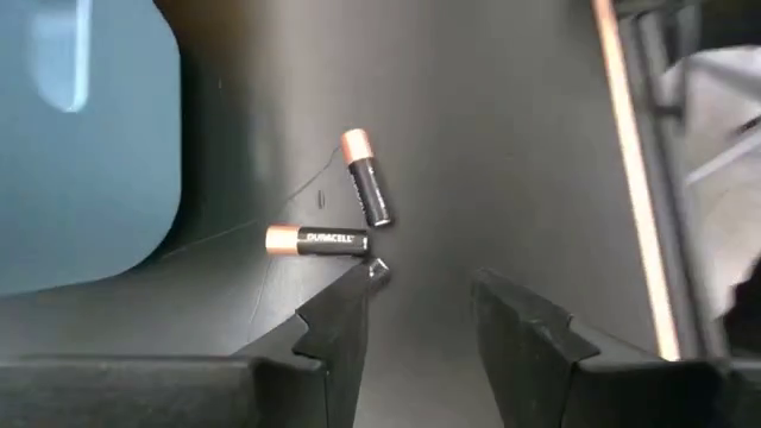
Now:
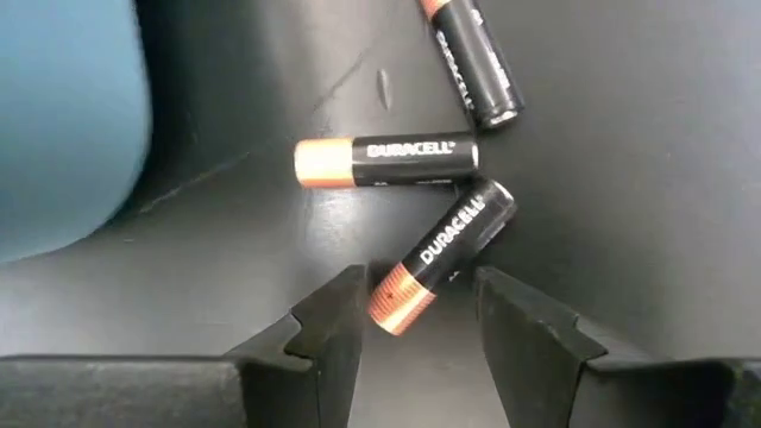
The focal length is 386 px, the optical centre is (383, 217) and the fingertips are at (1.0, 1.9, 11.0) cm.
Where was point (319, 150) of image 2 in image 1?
[280, 232]
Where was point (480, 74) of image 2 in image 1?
[371, 198]
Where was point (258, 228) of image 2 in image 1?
[235, 276]
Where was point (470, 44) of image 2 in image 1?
[366, 183]
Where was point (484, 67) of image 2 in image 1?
[373, 195]
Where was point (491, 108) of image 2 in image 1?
[375, 217]
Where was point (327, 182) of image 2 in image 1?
[282, 251]
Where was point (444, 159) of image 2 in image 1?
[348, 244]
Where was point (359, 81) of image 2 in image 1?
[307, 194]
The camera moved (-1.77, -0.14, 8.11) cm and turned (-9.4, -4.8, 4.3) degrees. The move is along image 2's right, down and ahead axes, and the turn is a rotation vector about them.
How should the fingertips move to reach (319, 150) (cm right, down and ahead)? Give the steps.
In image 1: (280, 232)
Lens distortion: small
With the camera's turn undone = (280, 232) rotated by (9.4, 4.8, -4.3) degrees = (313, 175)
Shift in y = 175 − 150 = 25 px
Pixels from centre = 175 − 217 = -42 px
Depth = (focal length × move down − pixels from centre × move ahead) ÷ shift = (386 × (-0.14) − (-42) × 8.11) ÷ 25 = (-54.04 − (-340.62)) ÷ 25 = 286.58 ÷ 25 = 11.5 cm
Right of the camera = (x − centre x) × depth ÷ focal length = (319 − 383) × 11.5 ÷ 386 = -1.9 cm
Down from the camera = (y − centre y) × depth ÷ focal length = (150 − 217) × 11.5 ÷ 386 = -2.0 cm
Offset = (right, down, depth) − fingertips = (-1.9, -2.0, 11.5) − (1.0, 1.9, 11.0) = (-2.9, -3.9, 0.5) cm
Would closing now pinch that exact spot? no
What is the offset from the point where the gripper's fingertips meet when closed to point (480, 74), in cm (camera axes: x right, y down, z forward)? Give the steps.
In image 1: (371, 198)
Lens distortion: small
With the camera's turn undone = (371, 198) rotated by (9.4, 4.8, -4.3) degrees = (400, 133)
Shift in x = 400 − 480 = -80 px
Pixels from centre = 400 − 383 = 17 px
Depth = (focal length × move right − pixels from centre × move ahead) ÷ shift = (386 × (-1.77) − 17 × 8.11) ÷ (-80) = (-683.22 − 137.87) ÷ (-80) = -821.09 ÷ (-80) = 10.3 cm
Right of the camera = (x − centre x) × depth ÷ focal length = (480 − 383) × 10.3 ÷ 386 = 2.6 cm
Down from the camera = (y − centre y) × depth ÷ focal length = (74 − 217) × 10.3 ÷ 386 = -3.8 cm
Offset = (right, down, depth) − fingertips = (2.6, -3.8, 10.3) − (1.0, 1.9, 11.0) = (1.6, -5.7, -0.7) cm
Would closing now pinch that exact spot? no
